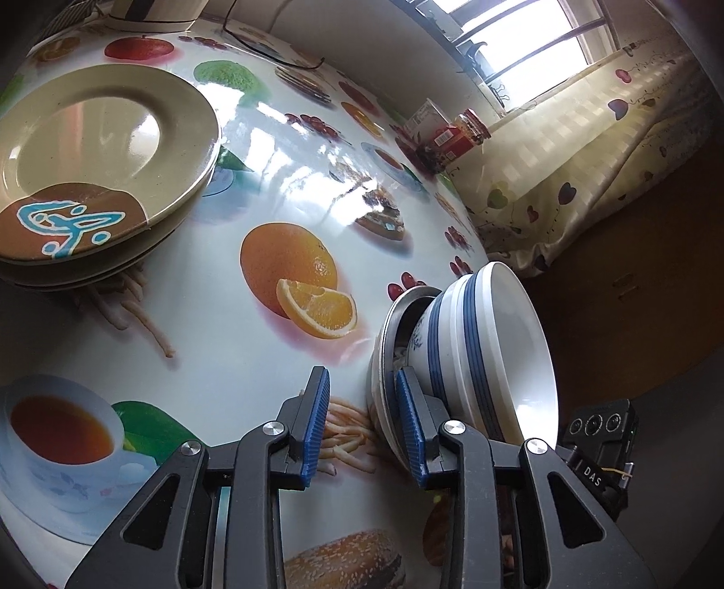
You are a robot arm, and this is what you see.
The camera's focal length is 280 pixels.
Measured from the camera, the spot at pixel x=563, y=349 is 82.4 centimetres away.
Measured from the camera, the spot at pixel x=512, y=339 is 16.6 centimetres away.
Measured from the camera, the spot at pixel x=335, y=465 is 12.5 centimetres away.
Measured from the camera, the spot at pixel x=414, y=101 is 53.1 centimetres away.
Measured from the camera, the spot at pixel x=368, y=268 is 20.7 centimetres away.
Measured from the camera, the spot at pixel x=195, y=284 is 11.4 centimetres away.
